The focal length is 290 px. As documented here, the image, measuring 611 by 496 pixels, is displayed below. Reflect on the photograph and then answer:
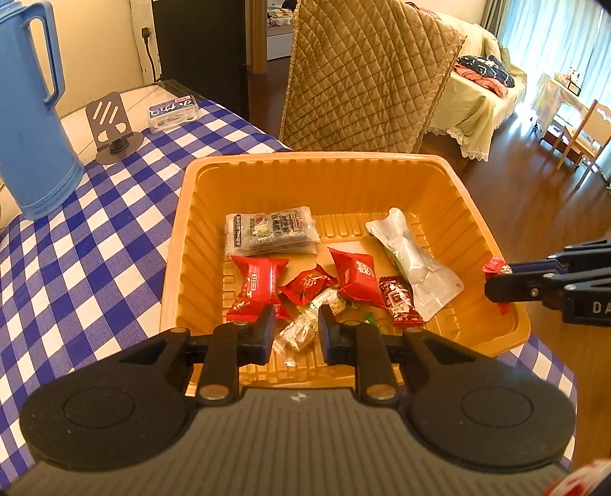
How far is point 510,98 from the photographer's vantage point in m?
1.794

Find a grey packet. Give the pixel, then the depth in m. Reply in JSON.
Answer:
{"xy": [270, 231], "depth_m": 0.261}

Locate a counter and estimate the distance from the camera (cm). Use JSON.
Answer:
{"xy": [95, 259], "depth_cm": 25.5}

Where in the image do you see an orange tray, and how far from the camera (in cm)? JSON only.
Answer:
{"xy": [492, 243], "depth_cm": 21.6}

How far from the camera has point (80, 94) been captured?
0.687 meters

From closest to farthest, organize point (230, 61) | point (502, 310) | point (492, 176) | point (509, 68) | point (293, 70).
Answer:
1. point (502, 310)
2. point (293, 70)
3. point (230, 61)
4. point (492, 176)
5. point (509, 68)

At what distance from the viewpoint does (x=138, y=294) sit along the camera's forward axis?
0.237 metres

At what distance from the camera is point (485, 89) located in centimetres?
165.9

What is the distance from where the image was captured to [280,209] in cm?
29.4

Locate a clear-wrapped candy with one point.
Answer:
(305,324)

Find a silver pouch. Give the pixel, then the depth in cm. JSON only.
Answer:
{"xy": [413, 263], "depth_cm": 25.1}

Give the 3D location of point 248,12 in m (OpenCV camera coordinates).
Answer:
(-0.437, -2.034, 1.905)

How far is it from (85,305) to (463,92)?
178.6cm

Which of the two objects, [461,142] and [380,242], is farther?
[461,142]

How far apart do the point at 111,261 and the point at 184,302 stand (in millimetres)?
146

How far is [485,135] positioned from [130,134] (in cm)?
172.0

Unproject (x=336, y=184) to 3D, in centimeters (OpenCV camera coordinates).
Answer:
(3.9, -5.8, 28.4)

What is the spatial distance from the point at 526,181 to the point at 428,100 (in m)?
1.988

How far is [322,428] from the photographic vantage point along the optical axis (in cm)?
4.8

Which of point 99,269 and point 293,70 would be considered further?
point 293,70

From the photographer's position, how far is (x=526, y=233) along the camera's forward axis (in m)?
1.389

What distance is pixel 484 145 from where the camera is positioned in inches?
53.37
